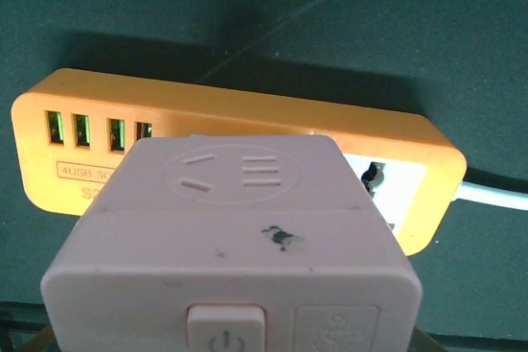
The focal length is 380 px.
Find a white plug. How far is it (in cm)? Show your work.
Position in the image: (234, 277)
Opposite edges: (45, 274), (415, 274)
Span in the image = 415 - 45 = 370 px
Real span ~ 6.3 cm
Depth = focal length * real span / span in the image = 380 * 6.3 / 370 = 6.5 cm
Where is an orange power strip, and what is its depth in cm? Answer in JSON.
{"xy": [79, 121], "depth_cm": 13.1}
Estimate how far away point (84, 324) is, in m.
0.068
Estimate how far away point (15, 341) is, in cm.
7.9
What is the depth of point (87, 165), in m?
0.136
